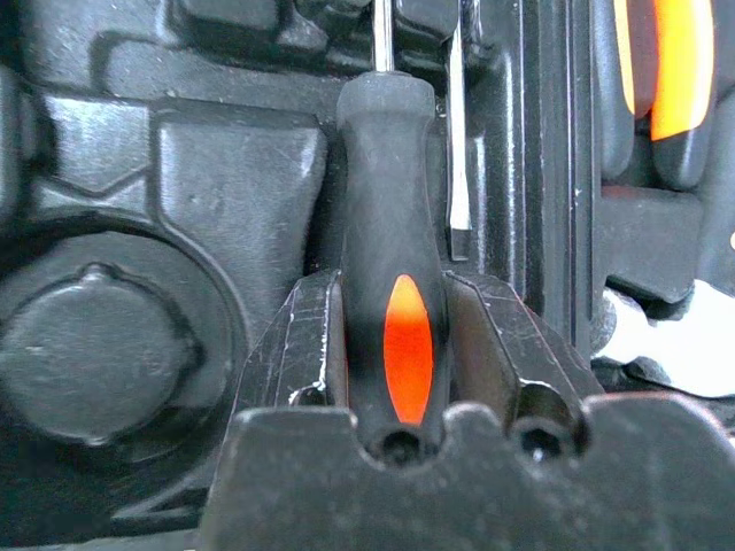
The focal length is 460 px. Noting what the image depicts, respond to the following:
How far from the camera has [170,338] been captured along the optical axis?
85 millimetres

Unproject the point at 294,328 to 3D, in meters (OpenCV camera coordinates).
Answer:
(-0.011, 0.009, 0.074)

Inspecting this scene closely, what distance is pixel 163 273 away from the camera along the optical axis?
0.287 feet

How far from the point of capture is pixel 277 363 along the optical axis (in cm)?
6.6

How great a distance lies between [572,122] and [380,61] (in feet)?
0.173

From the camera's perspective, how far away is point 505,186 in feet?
0.388

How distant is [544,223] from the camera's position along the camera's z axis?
11.3 centimetres

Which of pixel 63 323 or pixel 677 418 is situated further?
pixel 63 323

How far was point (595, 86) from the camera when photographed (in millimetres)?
122

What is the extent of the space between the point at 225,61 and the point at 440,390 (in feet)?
0.278

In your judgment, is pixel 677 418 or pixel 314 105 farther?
pixel 314 105

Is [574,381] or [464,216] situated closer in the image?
[574,381]

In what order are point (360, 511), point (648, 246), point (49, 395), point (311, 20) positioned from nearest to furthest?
point (360, 511) → point (49, 395) → point (311, 20) → point (648, 246)

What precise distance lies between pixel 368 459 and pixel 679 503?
1.16 inches

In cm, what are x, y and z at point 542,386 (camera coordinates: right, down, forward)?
(2.5, 1.5, 6.1)

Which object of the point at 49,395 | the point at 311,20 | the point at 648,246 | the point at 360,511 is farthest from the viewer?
the point at 648,246

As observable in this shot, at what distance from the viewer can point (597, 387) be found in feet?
0.203

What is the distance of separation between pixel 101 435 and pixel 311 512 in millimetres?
55

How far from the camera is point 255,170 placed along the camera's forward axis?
9.5cm

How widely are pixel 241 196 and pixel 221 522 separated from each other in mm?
65

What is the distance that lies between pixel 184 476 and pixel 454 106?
0.105m

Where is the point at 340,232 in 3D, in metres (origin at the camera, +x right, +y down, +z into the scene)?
(-0.005, -0.010, 0.108)

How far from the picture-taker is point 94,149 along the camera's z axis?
3.37 inches
